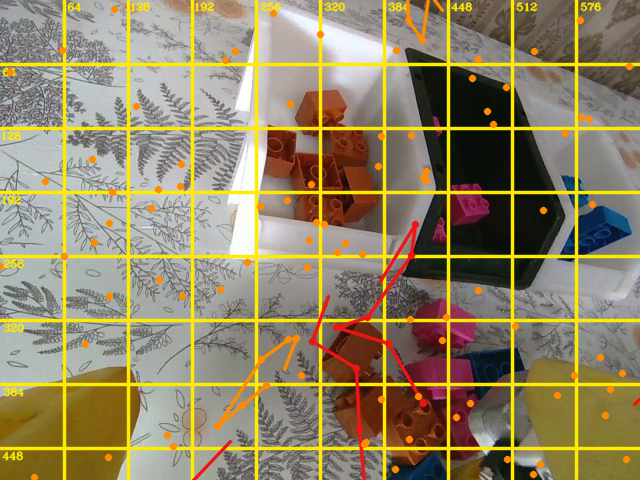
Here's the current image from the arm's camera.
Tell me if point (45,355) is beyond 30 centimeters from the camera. no
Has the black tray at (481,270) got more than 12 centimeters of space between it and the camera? yes
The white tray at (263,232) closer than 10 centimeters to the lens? no
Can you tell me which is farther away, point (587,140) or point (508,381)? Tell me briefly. Looks like point (587,140).
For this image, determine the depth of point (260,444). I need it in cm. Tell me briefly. 22 centimeters from the camera.
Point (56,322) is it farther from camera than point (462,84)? no
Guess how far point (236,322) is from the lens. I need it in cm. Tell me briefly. That's 24 centimeters.
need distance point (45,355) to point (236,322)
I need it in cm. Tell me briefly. Best guess: 10 centimeters.
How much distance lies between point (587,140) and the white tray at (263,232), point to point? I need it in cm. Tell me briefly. About 37 centimeters, straight-line.
